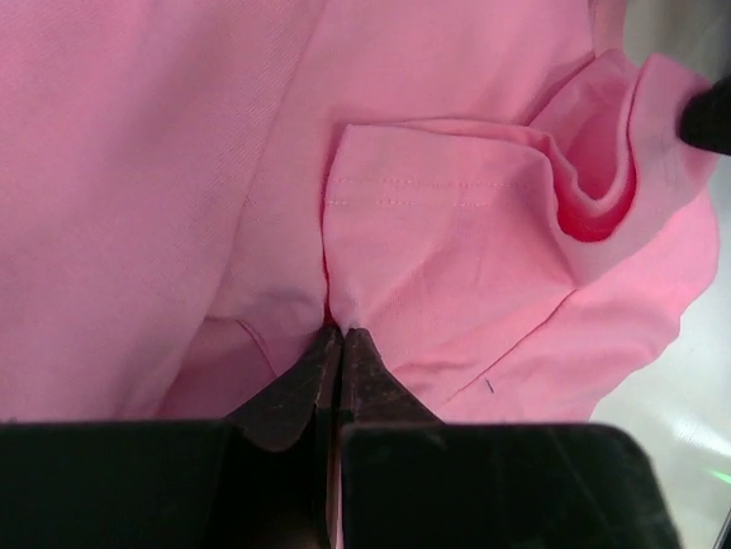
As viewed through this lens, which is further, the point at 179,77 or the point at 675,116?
the point at 675,116

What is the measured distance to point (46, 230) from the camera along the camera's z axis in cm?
10.1

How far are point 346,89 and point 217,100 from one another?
38 mm

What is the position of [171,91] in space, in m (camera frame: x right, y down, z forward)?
(-0.043, -0.040, 0.109)

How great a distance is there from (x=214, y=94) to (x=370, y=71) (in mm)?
47

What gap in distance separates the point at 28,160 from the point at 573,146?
0.162 m

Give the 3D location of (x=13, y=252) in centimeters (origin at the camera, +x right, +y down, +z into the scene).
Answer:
(-7.0, -0.4, 9.8)

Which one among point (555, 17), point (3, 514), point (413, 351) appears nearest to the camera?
point (3, 514)

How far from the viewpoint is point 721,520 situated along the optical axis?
414mm

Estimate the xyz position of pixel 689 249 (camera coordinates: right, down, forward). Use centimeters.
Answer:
(15.1, -1.2, 22.8)

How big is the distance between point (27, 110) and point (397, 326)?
4.17 inches

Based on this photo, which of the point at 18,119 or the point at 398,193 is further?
the point at 398,193

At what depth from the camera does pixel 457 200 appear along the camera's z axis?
157 mm

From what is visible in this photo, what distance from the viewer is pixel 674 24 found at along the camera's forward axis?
25.5 centimetres

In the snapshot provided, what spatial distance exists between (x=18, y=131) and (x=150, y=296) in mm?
41

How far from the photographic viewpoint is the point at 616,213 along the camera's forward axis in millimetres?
155

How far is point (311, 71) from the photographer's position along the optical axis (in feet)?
0.419

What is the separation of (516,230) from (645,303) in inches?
3.93

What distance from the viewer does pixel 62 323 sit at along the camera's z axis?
10.3cm

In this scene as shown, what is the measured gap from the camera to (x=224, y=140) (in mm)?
115

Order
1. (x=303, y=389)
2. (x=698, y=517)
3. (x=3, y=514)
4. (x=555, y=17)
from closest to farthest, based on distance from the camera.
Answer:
(x=3, y=514) → (x=303, y=389) → (x=555, y=17) → (x=698, y=517)

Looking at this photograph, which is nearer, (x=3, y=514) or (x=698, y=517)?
(x=3, y=514)

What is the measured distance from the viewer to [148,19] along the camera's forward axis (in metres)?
0.106
